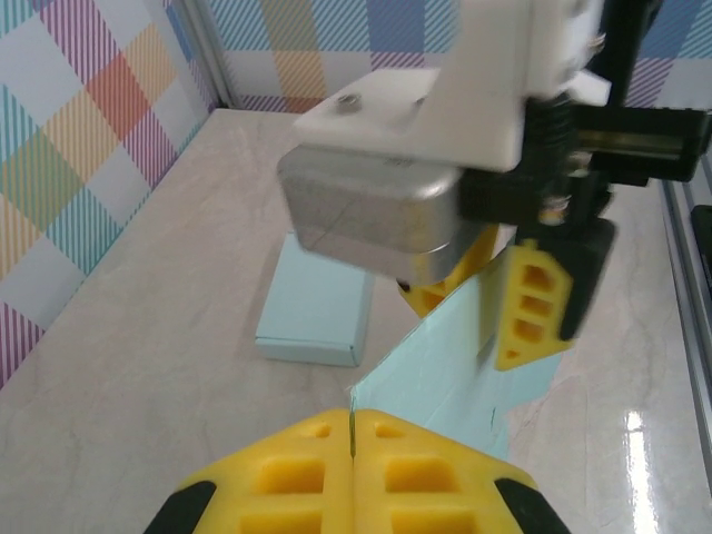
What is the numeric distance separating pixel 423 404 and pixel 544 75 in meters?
0.097

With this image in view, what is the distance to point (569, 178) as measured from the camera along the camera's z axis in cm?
11.4

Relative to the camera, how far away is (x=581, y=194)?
11.9 centimetres

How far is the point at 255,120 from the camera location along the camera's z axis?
29.86 inches

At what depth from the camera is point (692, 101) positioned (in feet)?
2.103

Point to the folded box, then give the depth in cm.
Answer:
[317, 302], 46.5 cm

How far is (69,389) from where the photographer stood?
48.2 cm

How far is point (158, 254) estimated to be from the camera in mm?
591

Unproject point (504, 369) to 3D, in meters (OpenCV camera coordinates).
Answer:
(0.061, 0.040, 0.172)

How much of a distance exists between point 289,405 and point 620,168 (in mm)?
383

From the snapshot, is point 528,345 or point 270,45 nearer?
point 528,345

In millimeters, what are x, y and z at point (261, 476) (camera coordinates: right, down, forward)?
(-14, 33, 69)

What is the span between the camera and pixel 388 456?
70mm

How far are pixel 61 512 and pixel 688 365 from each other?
2.011ft

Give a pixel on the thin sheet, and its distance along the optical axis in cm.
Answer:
[445, 368], 14.5 cm

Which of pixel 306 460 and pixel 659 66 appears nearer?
pixel 306 460

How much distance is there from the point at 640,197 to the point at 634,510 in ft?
1.239

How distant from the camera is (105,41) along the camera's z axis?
578mm

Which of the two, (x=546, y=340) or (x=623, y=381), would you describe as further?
(x=623, y=381)
